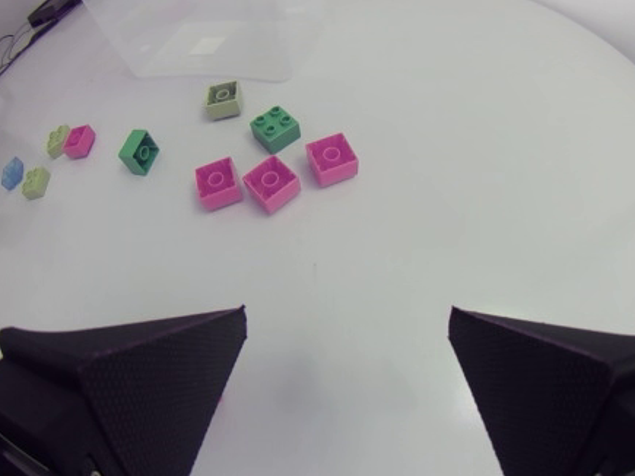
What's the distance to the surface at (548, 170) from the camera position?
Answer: approximately 25.4 centimeters
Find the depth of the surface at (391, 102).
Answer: approximately 29.6 centimeters
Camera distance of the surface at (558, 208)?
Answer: approximately 23.8 centimeters
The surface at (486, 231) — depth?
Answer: approximately 23.6 centimeters
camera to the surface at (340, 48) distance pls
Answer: approximately 33.8 centimeters
